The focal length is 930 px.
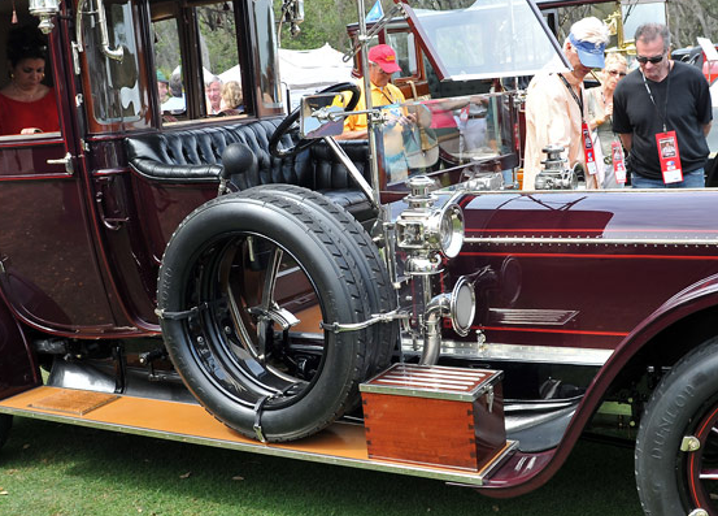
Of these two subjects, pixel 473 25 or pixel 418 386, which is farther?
pixel 473 25

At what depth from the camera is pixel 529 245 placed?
3.50 meters

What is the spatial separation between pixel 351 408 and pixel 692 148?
3.26 meters

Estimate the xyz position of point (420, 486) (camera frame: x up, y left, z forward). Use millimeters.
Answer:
(-983, -263, 3997)

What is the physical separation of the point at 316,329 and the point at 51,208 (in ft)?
4.30

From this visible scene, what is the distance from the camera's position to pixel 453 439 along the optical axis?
3.13 meters

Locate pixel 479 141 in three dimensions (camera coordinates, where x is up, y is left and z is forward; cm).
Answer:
(52, -54, 414)

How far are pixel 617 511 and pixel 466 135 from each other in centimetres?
168

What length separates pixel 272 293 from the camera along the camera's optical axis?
404 centimetres

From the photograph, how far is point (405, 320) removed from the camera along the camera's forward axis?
355cm

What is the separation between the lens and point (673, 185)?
5.43 m

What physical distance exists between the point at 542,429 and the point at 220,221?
4.71 feet

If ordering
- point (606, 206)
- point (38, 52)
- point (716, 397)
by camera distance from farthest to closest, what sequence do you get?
point (38, 52) > point (606, 206) > point (716, 397)

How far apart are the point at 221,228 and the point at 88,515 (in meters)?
1.46

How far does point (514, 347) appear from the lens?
357cm

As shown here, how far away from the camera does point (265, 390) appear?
381 cm

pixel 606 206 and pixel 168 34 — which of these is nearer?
pixel 606 206

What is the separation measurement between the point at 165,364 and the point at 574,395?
1.92 metres

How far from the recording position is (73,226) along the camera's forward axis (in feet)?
13.8

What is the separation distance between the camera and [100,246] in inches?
164

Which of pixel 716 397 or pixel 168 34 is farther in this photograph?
pixel 168 34

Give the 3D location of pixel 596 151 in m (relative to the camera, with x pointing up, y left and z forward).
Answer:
(0.56, -1.26, 4.90)

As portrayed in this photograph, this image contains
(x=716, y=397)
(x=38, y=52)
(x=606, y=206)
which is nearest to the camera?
(x=716, y=397)
